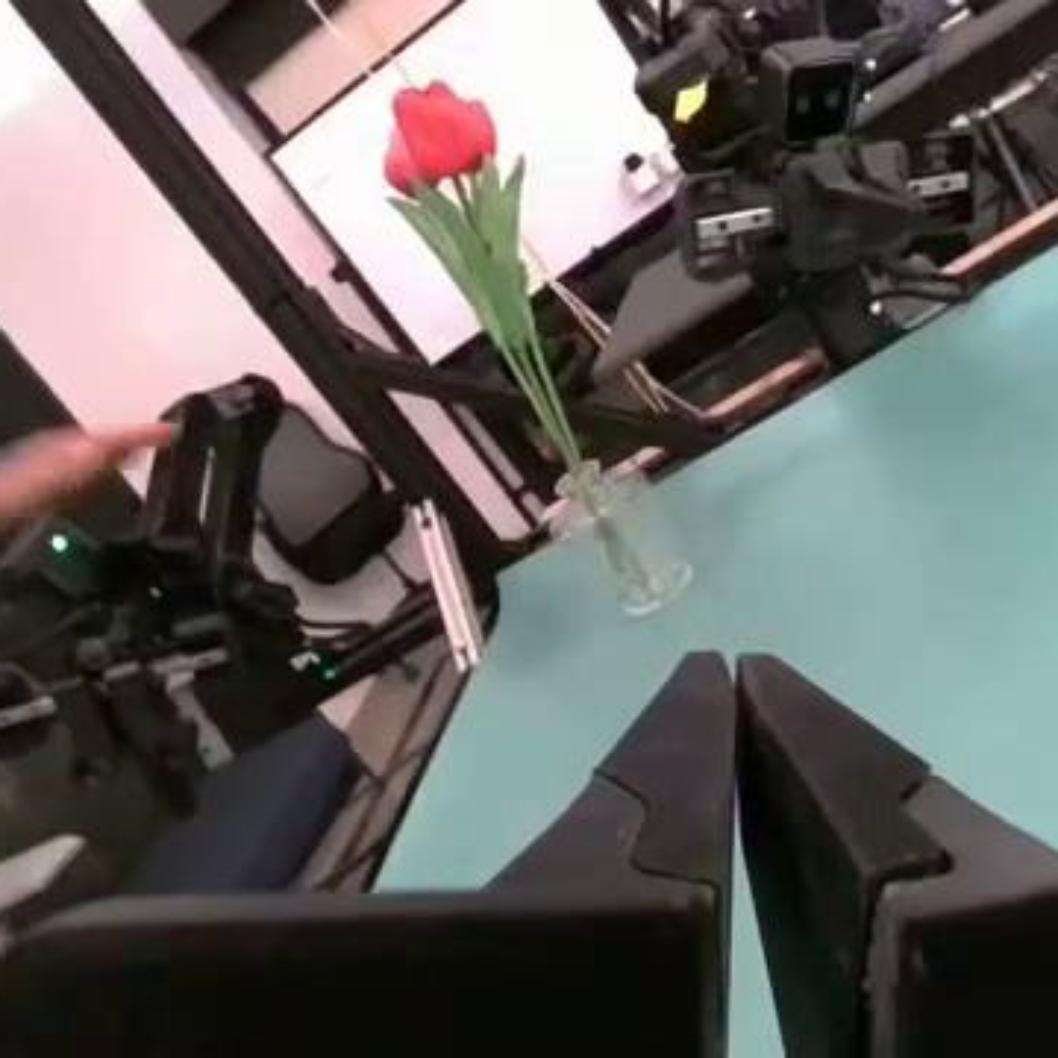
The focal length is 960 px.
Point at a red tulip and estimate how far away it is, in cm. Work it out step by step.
Position in the image: (442, 145)
Edge pixels: (392, 138), (495, 138)
Span in pixels = 495 - 392 = 103 px
Real span ≈ 6.2 cm
Distance = focal length × real span / span in pixels = 960 × 6.2 / 103 = 57.8 cm
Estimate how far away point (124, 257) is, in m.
3.204
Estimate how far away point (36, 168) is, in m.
3.050
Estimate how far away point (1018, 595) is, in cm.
40.2
